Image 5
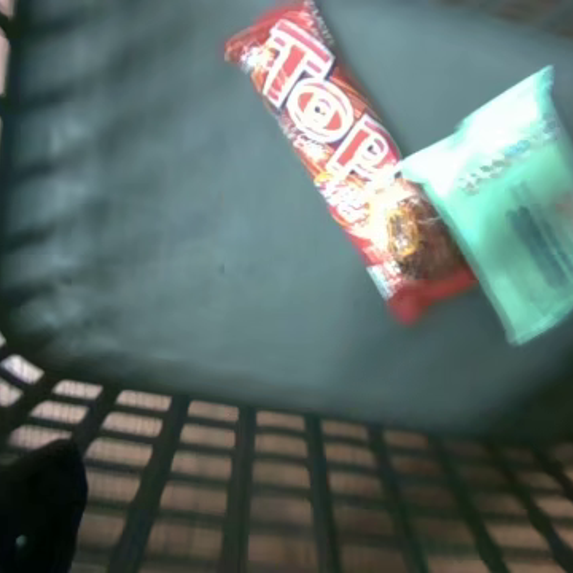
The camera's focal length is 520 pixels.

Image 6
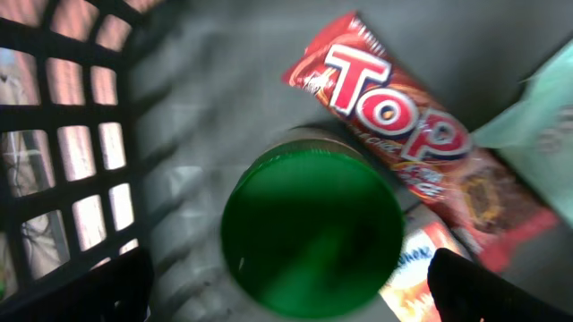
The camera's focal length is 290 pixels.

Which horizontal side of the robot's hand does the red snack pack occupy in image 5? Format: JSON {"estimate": "right"}
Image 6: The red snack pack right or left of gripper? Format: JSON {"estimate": "right"}
